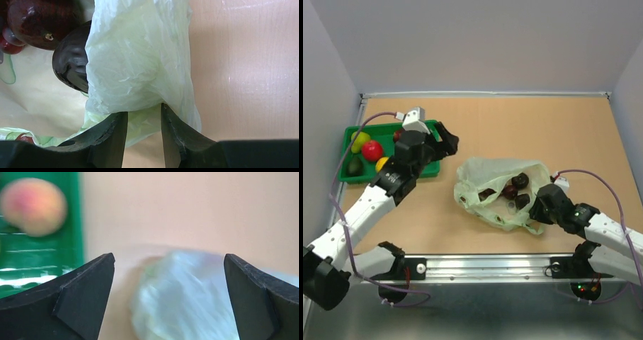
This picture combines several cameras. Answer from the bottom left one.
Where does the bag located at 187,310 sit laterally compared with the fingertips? Right: 0.019 metres.
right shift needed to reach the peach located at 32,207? No.
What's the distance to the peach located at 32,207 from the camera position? About 0.272 metres.
